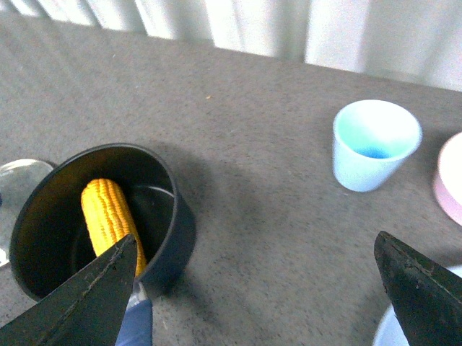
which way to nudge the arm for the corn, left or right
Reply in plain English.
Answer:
Relative to my fingers, the corn is on my left.
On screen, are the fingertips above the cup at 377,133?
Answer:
No.
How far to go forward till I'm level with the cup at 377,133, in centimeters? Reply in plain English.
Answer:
The cup at 377,133 lies ahead of the gripper tips, along the gripper axis, by 21.9 cm.
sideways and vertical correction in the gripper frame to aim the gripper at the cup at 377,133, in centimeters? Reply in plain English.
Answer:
In the tool frame, pointing the fingers straight at the cup at 377,133 calls for a shift of 15.2 cm to the right and 4.6 cm down.
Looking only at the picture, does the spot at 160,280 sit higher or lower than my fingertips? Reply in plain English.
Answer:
In the picture, the spot at 160,280 appears lower than the fingertips.
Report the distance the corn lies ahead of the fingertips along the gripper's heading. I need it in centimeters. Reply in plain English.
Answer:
The along-axis distance from the fingertips to the corn works out to 17.6 cm.
